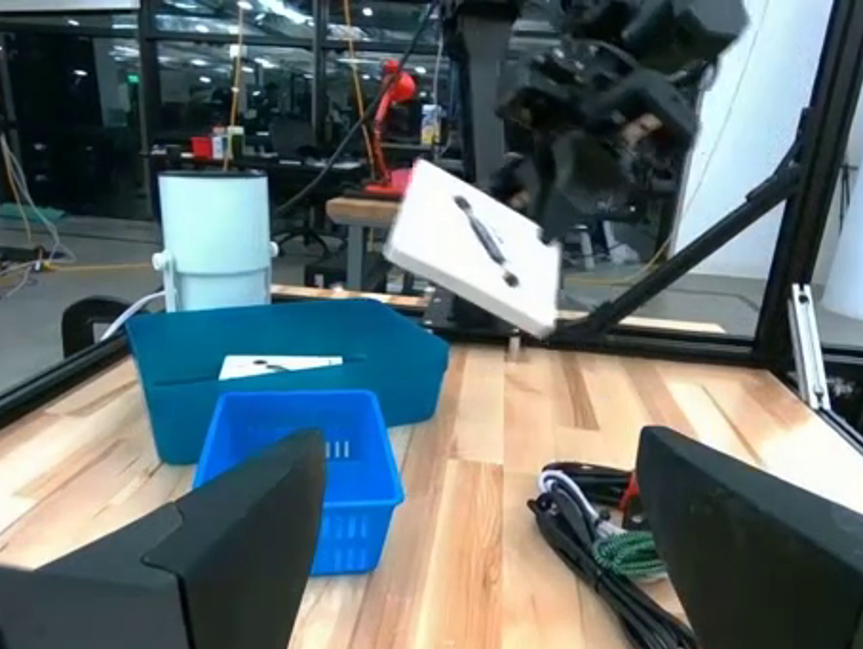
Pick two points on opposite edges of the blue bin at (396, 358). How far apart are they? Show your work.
True size ≈ 25.4 cm
Opposite edges: (145, 394), (440, 339)
Size in pixels = √((440 − 145)² + (394 − 339)²) = 300 px
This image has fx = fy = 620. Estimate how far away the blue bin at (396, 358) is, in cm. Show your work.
Distance = focal length × true size / size in pixels = 620 × 25.4 / 300 = 52.5 cm
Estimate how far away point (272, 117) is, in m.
4.220
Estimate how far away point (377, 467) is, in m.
0.401
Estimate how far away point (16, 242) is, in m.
4.336
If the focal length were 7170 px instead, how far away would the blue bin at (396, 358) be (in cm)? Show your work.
Distance = focal length × true size / size in pixels = 7170 × 25.4 / 300 = 607.1 cm
